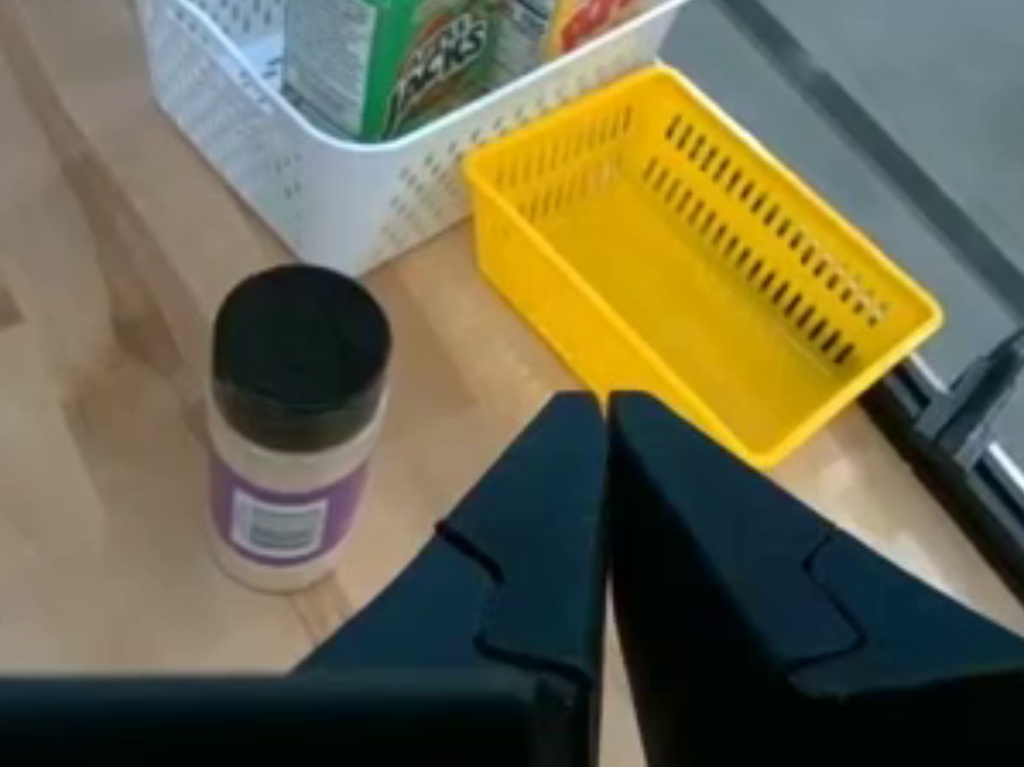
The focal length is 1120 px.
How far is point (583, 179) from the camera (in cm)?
46.6
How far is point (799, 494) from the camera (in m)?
0.41
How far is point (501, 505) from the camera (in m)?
0.08
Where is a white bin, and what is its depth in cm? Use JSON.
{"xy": [357, 200], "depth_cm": 38.3}
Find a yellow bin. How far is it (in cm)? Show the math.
Location: (714, 299)
Opposite edges: (523, 128), (837, 409)
Size in the image = sqrt((837 - 523)^2 + (409 - 128)^2) = 421 px
Physical size ≈ 16.1 cm
Depth = focal length * physical size / size in the image = 1120 * 16.1 / 421 = 42.8 cm
